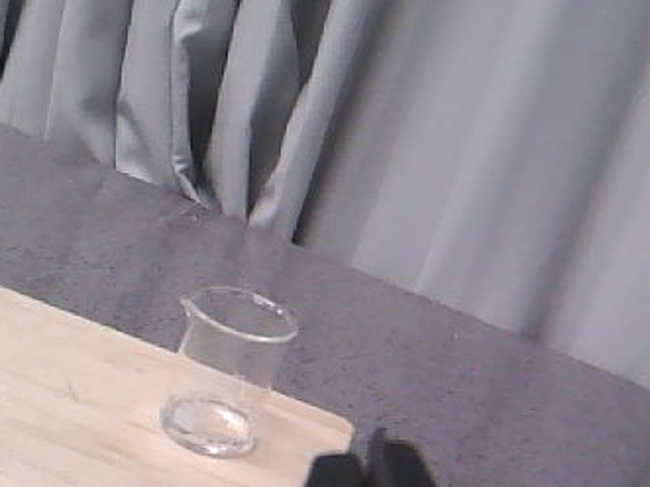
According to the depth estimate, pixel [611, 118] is 75.6 centimeters from the camera.
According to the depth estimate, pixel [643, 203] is 75.4 centimeters from the camera.
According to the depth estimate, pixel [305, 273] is 75.4 centimeters from the camera.
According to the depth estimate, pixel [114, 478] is 38.5 centimeters from the camera.
